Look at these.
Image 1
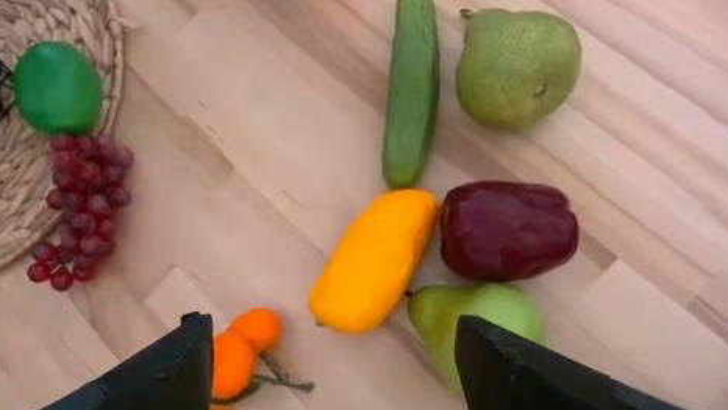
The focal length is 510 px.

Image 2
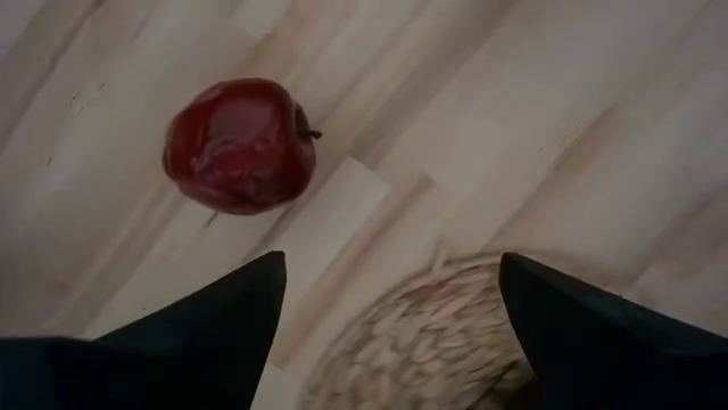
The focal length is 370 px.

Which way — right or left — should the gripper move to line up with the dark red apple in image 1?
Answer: right
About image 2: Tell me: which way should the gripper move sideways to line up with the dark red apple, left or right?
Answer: left
